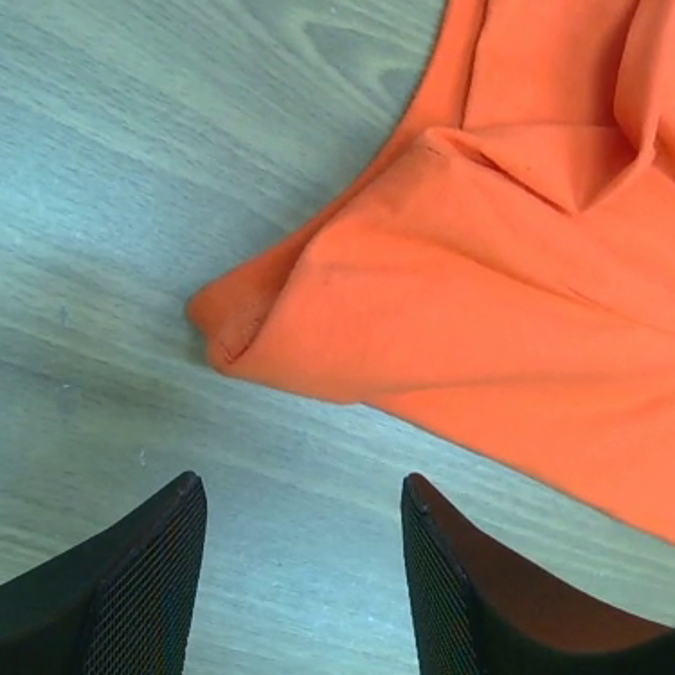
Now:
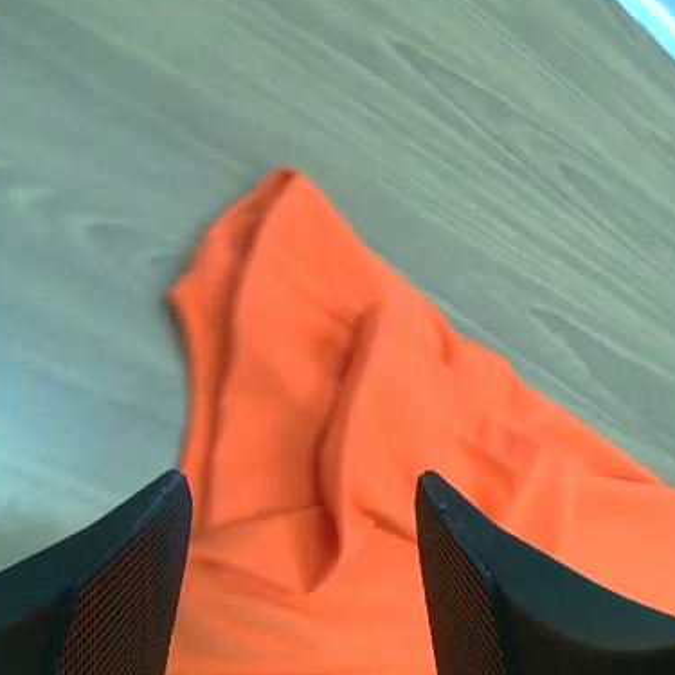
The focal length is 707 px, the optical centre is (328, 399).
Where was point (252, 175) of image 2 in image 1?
out of view
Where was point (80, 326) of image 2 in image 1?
[140, 79]
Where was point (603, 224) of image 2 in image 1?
out of view
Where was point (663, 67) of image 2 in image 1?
out of view
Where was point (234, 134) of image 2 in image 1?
out of view
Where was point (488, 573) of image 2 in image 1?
on the gripper
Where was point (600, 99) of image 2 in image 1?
out of view
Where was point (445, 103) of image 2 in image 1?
out of view
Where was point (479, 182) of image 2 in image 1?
out of view
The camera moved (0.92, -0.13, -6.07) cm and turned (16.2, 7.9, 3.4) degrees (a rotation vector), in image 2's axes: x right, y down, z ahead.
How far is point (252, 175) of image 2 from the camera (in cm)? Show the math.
Match in image 1: out of view, so can't triangulate
Estimated depth: about 30.7 cm
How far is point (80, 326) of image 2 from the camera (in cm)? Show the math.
Match in image 1: (140, 79)
Lens distortion: small
Corrected for the turn = (140, 79) rotated by (-16.2, -7.9, -3.4) degrees = (38, 302)
Parallax in x = 38 - 80 = -42 px
Pixels from centre = 38 - 328 = -290 px
Depth = (focal length * move right - pixels from centre * move ahead) / parallax = (707 * 0.92 - (-290) * (-6.07)) / (-42) = (650.44 - 1760.3) / (-42) = -1109.86 / (-42) = 26.4 cm
